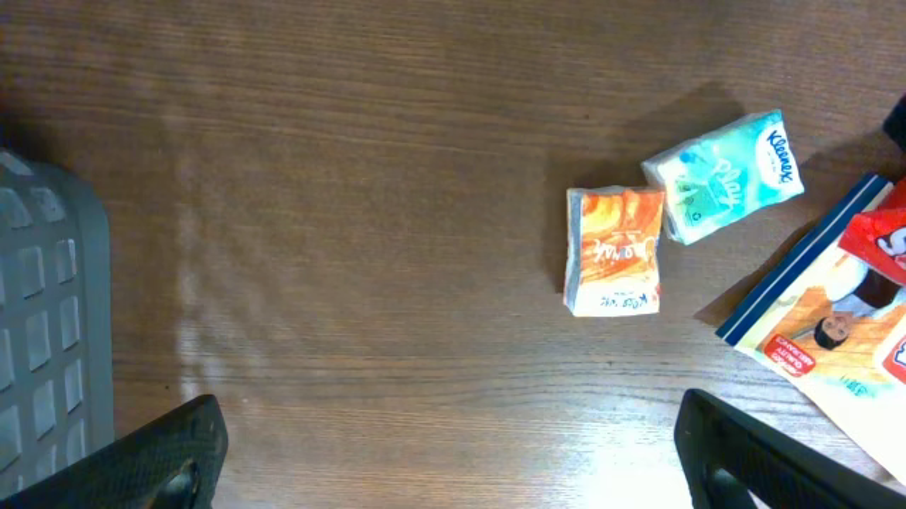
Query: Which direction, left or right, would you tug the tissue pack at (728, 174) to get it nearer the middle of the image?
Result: left
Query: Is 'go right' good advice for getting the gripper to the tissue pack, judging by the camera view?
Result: yes
